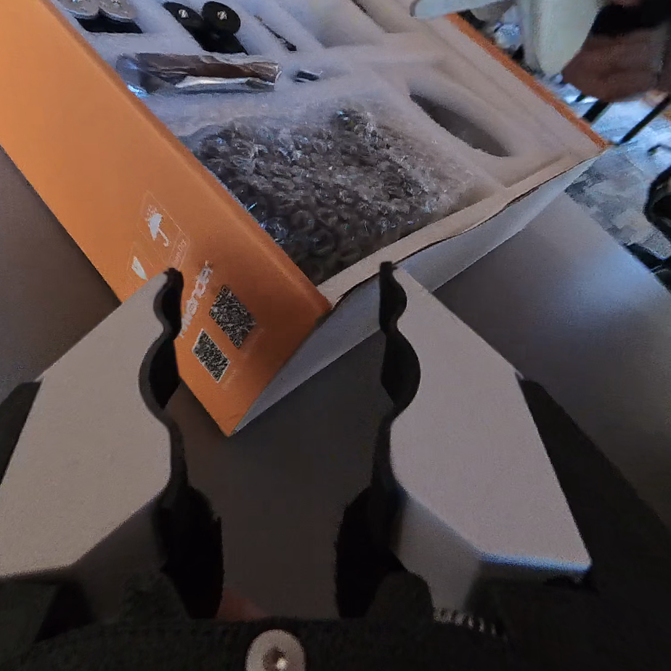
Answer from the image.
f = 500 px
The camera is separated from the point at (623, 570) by 7 centimeters.
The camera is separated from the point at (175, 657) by 5 centimeters.
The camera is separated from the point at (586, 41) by 24 centimeters.
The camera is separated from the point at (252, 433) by 20 centimeters.
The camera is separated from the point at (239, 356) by 16 centimeters.
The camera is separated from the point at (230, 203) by 14 centimeters.
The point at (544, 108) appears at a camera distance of 37 centimeters.
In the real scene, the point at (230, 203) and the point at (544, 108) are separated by 32 centimeters, point to point.
